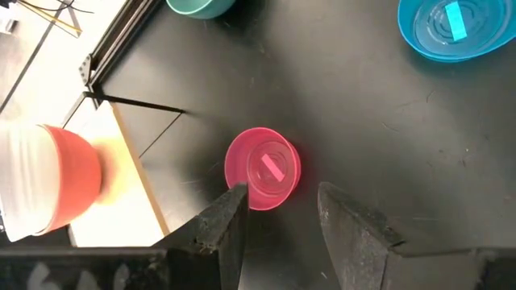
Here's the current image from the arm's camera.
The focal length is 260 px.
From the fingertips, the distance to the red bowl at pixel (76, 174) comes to 13 in.
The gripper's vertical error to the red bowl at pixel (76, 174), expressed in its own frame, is 4 in down.
